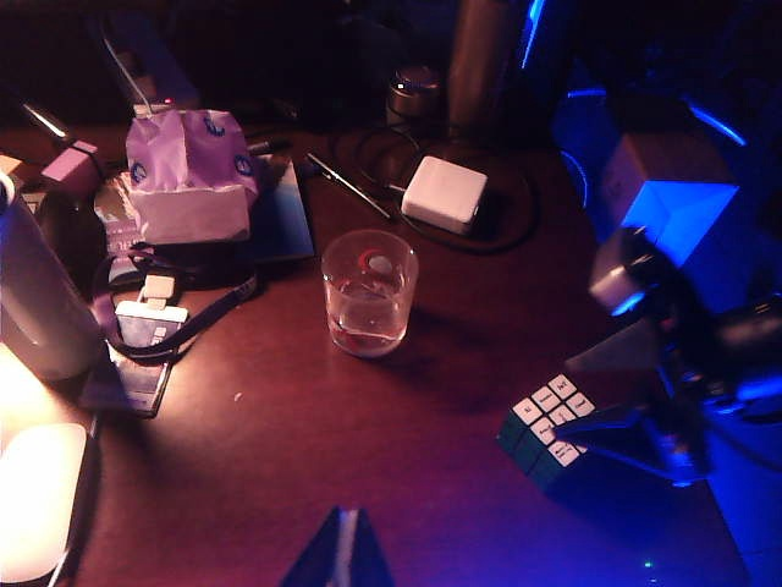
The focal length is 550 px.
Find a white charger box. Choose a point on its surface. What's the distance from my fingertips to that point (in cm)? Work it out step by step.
Where the fingertips would meet: at (347, 517), depth ≈ 9.5 cm
White charger box: at (444, 192), depth ≈ 60.1 cm
Ahead = object depth − fingertip depth = 60.1 − 9.5 = 50.6 cm
Right of the fingertips ≈ 5.6 cm
Down from the fingertips ≈ -14.9 cm
Distance = √(ahead² + right² + down²) = √(50.6² + 5.6² + (-14.9)²) = 53.0 cm
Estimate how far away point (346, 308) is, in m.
0.452
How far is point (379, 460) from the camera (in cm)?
45.3
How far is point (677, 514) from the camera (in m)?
0.446
